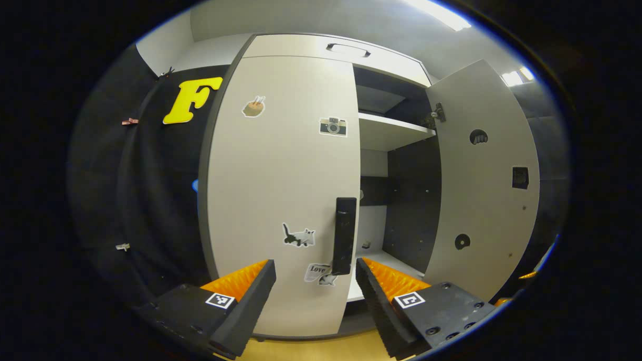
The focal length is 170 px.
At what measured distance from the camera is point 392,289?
8.1 cm

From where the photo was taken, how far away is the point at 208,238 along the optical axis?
215 millimetres

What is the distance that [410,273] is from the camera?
375mm

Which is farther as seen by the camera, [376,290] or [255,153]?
[255,153]

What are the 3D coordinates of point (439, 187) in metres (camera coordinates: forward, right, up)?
(0.345, 0.295, -0.019)

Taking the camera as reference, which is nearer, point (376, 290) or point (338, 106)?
point (376, 290)

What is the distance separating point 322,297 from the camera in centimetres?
25.1

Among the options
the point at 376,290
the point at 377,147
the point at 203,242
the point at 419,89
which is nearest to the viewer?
the point at 376,290

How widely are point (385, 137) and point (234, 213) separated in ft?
1.391

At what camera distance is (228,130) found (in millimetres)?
231

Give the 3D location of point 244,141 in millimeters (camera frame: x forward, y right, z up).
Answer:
(237, -119, 70)

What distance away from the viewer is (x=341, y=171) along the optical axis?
26.6cm

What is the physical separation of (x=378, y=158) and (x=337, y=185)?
401 mm

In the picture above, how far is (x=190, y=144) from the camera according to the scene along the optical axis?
51.7 cm

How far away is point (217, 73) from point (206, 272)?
1069 millimetres

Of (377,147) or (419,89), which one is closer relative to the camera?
(419,89)

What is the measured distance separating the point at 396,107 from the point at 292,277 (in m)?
0.632

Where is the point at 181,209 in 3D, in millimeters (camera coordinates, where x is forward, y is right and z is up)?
(500, -567, -130)

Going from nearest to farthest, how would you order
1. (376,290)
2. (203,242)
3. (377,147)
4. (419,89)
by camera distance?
(376,290) < (203,242) < (419,89) < (377,147)

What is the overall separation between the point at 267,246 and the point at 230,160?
16.4 cm

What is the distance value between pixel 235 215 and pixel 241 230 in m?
0.029

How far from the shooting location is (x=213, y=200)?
0.222 metres

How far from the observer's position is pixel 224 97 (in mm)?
230
